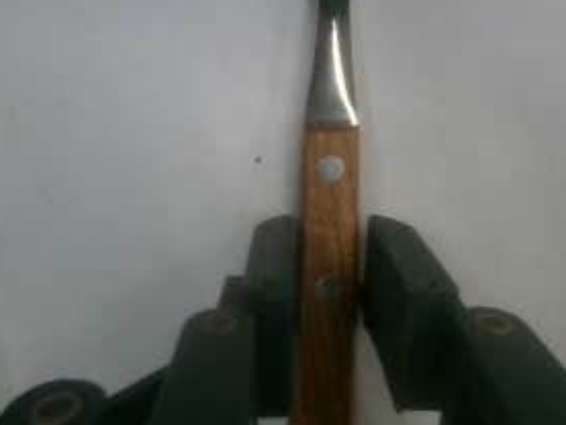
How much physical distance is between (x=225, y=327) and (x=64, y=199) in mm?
73

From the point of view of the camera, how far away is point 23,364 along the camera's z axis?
0.110 metres

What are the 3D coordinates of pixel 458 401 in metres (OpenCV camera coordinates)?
(0.024, 0.026, 0.061)

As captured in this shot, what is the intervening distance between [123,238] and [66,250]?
15mm

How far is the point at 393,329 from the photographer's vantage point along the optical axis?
0.238 ft

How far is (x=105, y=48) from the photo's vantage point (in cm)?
11.8

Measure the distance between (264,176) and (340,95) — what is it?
31 millimetres

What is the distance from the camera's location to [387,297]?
76mm

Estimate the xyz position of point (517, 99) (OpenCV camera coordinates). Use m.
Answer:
(0.060, -0.029, 0.113)

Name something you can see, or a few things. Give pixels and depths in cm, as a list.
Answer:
- fork (327, 282): 8.5 cm

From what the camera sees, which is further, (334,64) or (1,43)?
(1,43)

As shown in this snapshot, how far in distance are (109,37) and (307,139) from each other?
67 millimetres

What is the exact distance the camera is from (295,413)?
0.083 metres

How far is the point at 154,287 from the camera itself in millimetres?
111

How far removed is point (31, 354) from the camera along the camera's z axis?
110 mm

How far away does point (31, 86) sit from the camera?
11.7 centimetres
